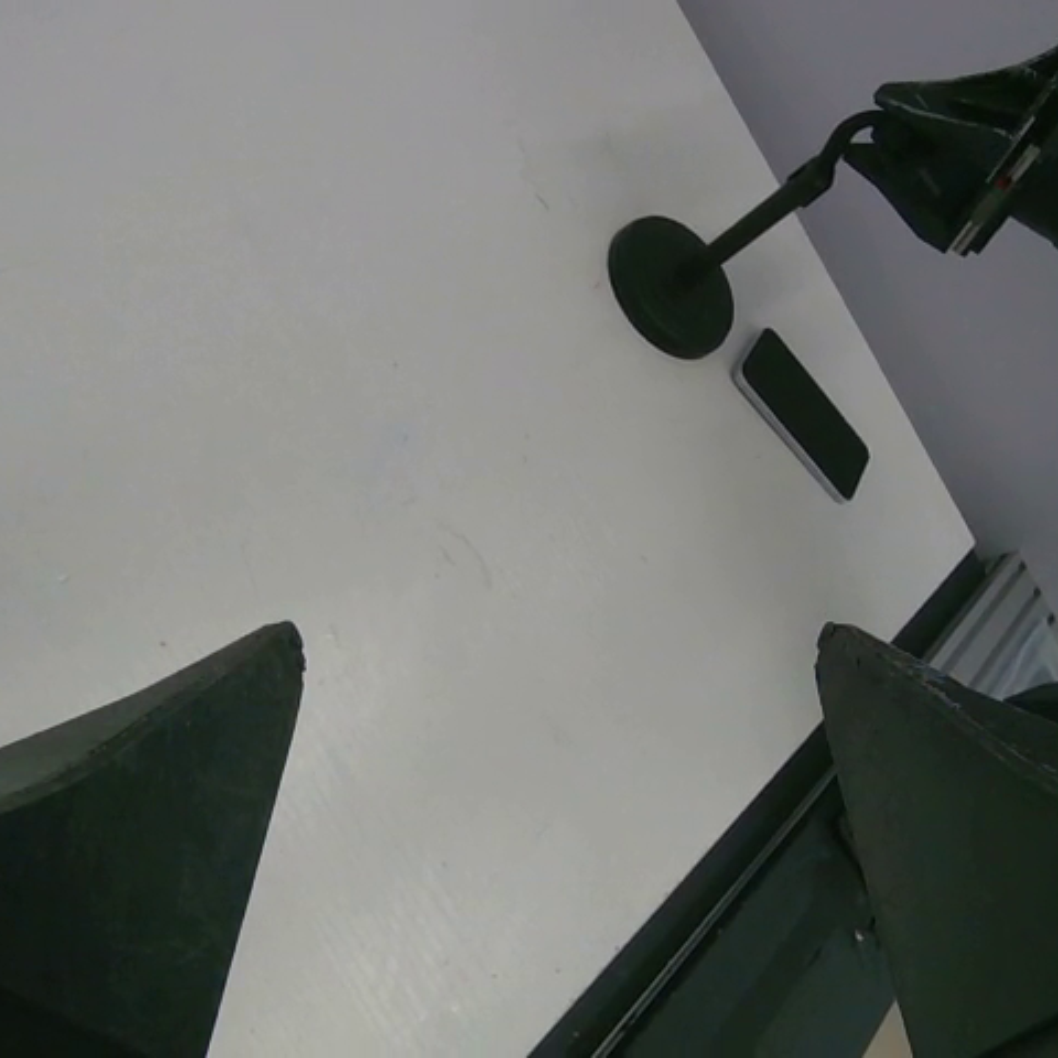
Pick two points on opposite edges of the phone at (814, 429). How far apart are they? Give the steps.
Physical size ~ 14.0 cm
Opposite edges: (750, 353), (859, 481)
Size in the image = sqrt((859 - 750)**2 + (481 - 353)**2) = 168 px
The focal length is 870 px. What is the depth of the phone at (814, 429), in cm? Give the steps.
Distance from the camera = focal length * physical size / size in the image = 870 * 14.0 / 168 = 72.5 cm
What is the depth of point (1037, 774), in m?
0.082
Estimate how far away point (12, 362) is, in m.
0.379
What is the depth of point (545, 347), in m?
0.563
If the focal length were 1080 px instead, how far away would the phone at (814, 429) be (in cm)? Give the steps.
Distance from the camera = focal length * physical size / size in the image = 1080 * 14.0 / 168 = 90.0 cm
